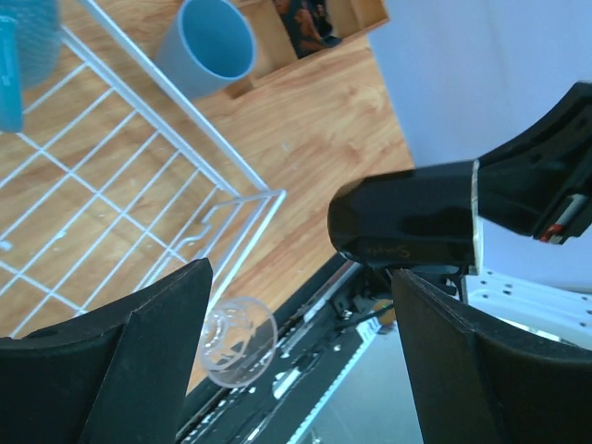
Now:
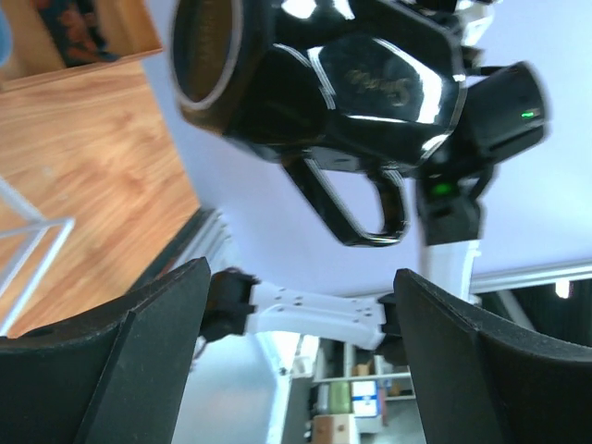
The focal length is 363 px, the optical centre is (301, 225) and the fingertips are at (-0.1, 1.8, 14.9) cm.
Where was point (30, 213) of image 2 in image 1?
[261, 184]
